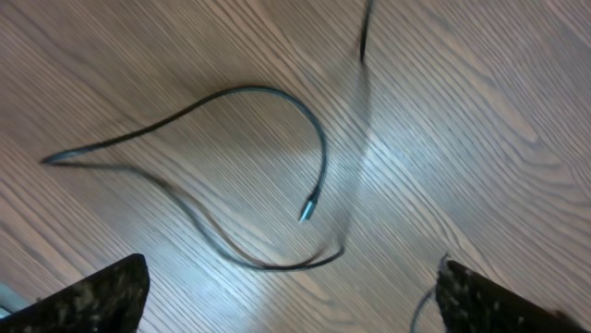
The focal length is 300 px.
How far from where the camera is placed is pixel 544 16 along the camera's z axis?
288mm

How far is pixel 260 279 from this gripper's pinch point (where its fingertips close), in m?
0.27

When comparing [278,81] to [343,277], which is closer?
[278,81]

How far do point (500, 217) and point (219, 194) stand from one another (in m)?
0.31

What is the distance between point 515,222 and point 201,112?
1.184ft

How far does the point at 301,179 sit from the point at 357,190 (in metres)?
0.06

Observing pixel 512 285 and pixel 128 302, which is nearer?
pixel 128 302

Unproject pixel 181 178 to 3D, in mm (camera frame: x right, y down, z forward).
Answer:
(-123, 12, 322)

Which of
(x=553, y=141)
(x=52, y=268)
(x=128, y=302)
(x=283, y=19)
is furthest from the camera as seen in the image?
(x=52, y=268)

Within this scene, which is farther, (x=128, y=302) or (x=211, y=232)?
(x=211, y=232)

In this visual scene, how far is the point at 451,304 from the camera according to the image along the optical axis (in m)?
0.09

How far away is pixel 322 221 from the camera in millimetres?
330

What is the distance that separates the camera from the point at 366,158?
316 mm

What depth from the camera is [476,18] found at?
0.29 m

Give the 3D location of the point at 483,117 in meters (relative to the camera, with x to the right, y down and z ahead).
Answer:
(0.193, -0.051, 0.307)

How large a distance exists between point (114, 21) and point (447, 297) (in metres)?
0.35

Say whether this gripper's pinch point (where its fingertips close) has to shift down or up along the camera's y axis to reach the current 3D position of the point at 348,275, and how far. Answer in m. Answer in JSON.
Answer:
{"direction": "down", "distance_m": 0.090}

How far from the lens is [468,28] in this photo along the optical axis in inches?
11.42

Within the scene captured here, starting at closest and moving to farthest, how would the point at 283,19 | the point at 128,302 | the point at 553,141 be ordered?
the point at 128,302 < the point at 283,19 < the point at 553,141

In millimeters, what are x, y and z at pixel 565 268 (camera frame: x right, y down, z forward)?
(308, 116, 340)

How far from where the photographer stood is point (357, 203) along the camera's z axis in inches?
12.83

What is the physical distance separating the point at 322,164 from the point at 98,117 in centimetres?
23.9

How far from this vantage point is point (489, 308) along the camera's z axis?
7.0 centimetres

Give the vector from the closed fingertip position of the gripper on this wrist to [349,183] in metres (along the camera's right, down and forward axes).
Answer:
(0.058, -0.016, 0.226)

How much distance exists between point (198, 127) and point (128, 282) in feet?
0.80

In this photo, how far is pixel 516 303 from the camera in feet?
0.21

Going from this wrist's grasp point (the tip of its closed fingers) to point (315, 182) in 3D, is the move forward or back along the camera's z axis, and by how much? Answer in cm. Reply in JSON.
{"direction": "forward", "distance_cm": 22.6}
